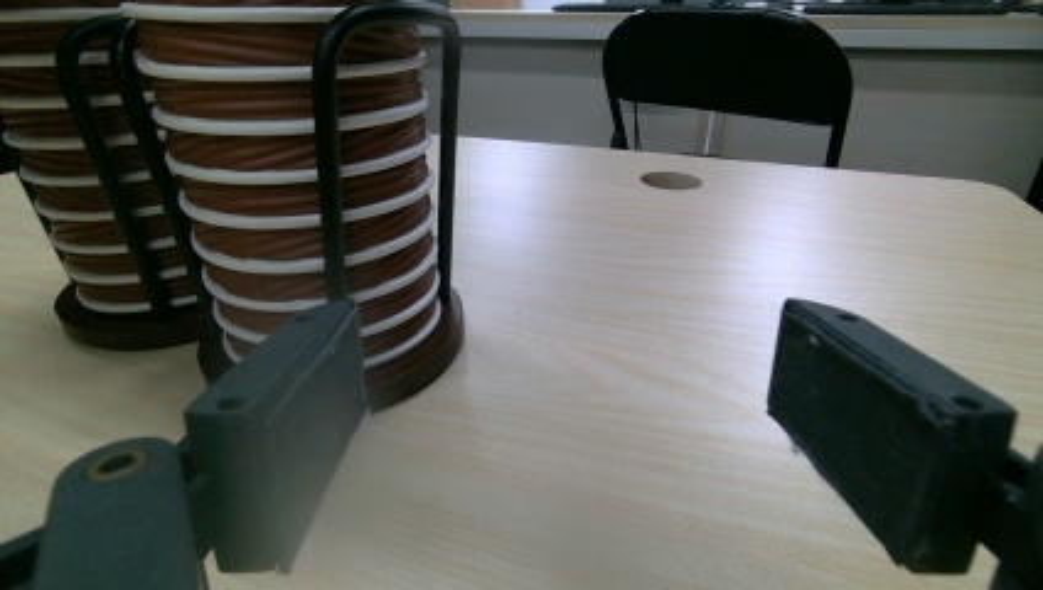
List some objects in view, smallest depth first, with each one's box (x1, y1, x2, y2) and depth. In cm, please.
brown striped cup stack: [123, 0, 453, 388]; 14.4 cm
brown striped cup stack: [0, 0, 199, 349]; 22.9 cm
black metal cup holder: [54, 15, 202, 349]; 23.1 cm
black folding chair: [603, 10, 854, 167]; 88.8 cm

